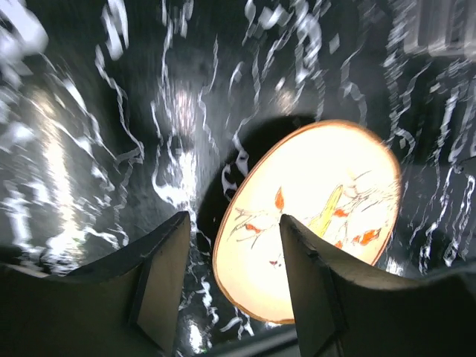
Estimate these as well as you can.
How should I move, left or right, to get my gripper in line with the cream plate @ (x=320, y=223)?
[1] right
[2] left
1

What forward advance puts the fingertips level with the cream plate @ (x=320, y=223)?
[1] 14.1 centimetres
[2] 7.1 centimetres
2

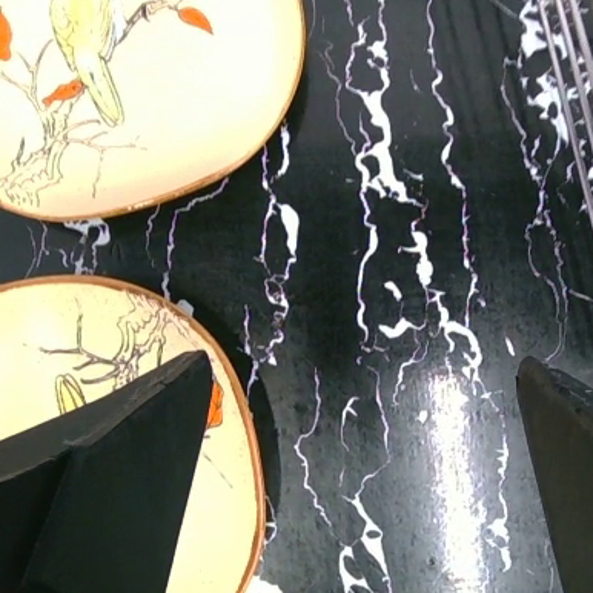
How should I move, left or right, to get my gripper in line with the cream plates @ (x=111, y=62)?
[1] left
[2] right
1

What forward advance puts the fingertips level with the cream plates @ (x=111, y=62)?
[1] 2.2 centimetres
[2] 4.7 centimetres
[3] 9.9 centimetres
[4] 21.0 centimetres
4

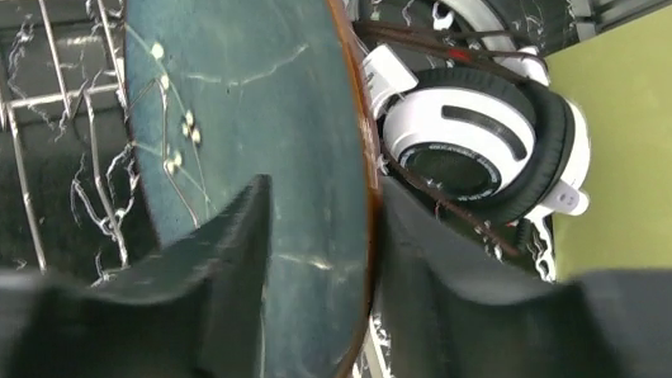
How should I move, left or right, to get my gripper in line with the glossy dark teal round plate @ (x=233, y=93)?
[1] left
[2] right
1

What forward advance puts the fingertips level with the glossy dark teal round plate @ (x=233, y=93)?
[1] 8.4 centimetres
[2] 4.1 centimetres
2

